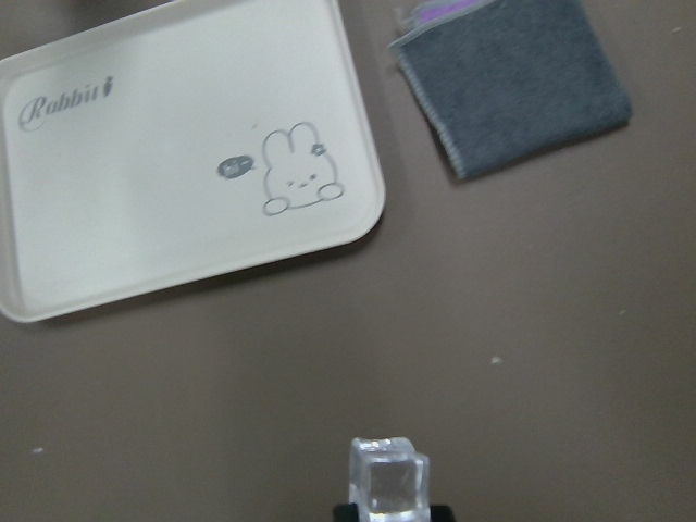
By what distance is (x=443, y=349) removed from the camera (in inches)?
12.99

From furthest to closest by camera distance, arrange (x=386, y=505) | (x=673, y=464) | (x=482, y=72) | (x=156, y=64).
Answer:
1. (x=156, y=64)
2. (x=482, y=72)
3. (x=673, y=464)
4. (x=386, y=505)

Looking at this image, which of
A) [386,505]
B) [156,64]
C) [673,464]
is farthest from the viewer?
[156,64]

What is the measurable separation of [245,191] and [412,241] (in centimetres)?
12.8

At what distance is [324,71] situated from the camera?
0.373 meters

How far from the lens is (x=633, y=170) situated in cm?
32.8

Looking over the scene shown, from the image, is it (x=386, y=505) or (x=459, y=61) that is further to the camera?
(x=459, y=61)

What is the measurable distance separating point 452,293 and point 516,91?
5.60 inches

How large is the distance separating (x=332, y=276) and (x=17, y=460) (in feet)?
0.881

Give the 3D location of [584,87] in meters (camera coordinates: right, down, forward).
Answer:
(0.155, -0.114, 0.332)

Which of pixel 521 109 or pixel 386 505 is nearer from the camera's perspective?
pixel 386 505

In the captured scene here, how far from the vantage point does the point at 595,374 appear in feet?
1.027

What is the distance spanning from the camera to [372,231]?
1.147ft

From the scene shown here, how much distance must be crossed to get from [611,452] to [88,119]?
44.3 centimetres

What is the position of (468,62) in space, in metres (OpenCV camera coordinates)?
(0.082, -0.136, 0.348)

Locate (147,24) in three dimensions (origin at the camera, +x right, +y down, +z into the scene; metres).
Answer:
(-0.162, -0.188, 0.402)

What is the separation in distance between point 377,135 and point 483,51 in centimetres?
9.2

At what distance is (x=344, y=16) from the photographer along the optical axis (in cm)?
37.9

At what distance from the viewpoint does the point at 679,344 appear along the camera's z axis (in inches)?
12.12

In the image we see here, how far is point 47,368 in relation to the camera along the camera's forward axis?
37.4cm

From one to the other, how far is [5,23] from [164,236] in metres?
0.251

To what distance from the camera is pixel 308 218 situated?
0.357 m

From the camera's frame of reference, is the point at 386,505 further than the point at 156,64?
No
